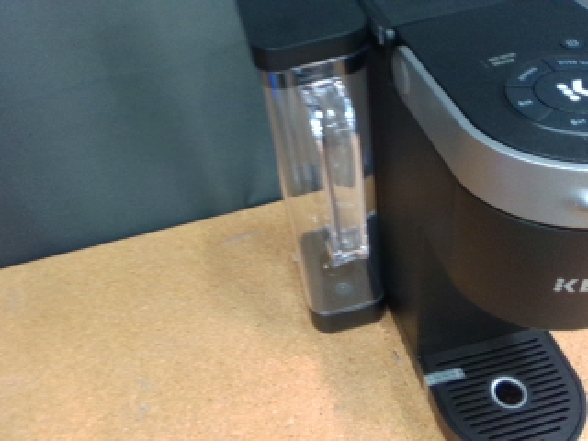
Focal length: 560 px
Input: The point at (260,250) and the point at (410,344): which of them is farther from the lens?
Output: point at (260,250)
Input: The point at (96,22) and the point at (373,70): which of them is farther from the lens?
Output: point at (96,22)
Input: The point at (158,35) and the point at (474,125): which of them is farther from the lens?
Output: point at (158,35)
